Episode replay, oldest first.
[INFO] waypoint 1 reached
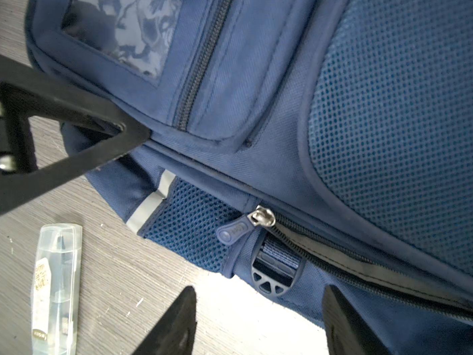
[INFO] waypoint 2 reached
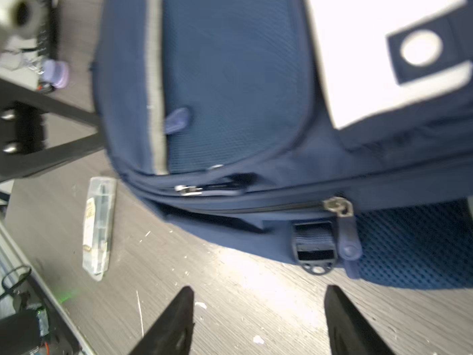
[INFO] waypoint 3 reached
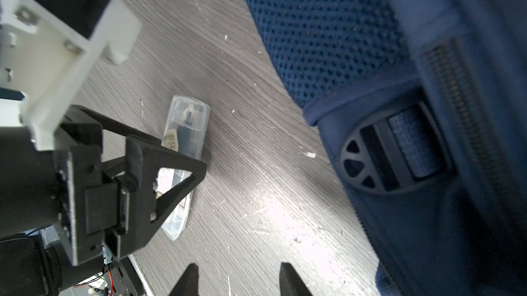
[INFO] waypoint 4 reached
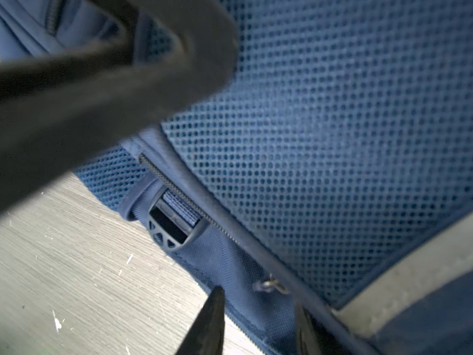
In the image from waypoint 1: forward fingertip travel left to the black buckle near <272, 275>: 1.3 in
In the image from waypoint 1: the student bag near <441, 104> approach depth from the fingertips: 1.3 in
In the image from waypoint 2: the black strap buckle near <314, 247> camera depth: 5.9 in
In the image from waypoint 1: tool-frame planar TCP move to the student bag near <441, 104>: Right: 3.0 in; up: 2.6 in
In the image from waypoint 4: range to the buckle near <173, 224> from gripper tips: 2.3 in
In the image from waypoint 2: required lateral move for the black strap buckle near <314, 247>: Right
